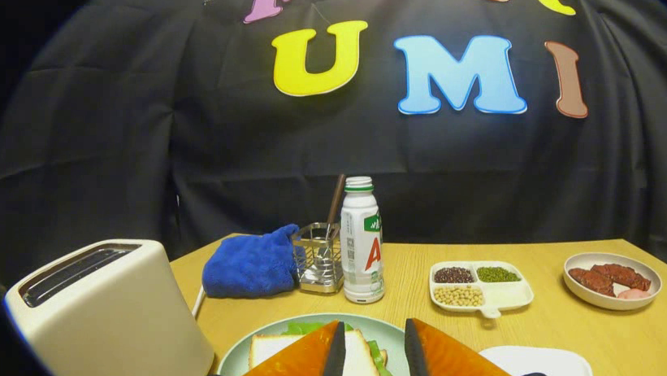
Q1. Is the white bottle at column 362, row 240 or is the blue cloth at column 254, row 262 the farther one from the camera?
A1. blue cloth

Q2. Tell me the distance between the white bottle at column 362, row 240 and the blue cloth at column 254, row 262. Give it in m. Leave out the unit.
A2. 0.192

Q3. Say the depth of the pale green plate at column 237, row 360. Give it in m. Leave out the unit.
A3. 0.204

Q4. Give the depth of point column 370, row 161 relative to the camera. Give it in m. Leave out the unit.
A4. 0.711

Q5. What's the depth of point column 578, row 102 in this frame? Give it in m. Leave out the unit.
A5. 0.503

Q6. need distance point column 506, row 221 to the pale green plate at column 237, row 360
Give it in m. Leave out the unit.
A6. 0.722

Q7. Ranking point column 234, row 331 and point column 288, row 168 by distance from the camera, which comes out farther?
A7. point column 288, row 168

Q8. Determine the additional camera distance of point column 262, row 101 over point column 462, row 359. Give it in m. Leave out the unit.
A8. 0.711

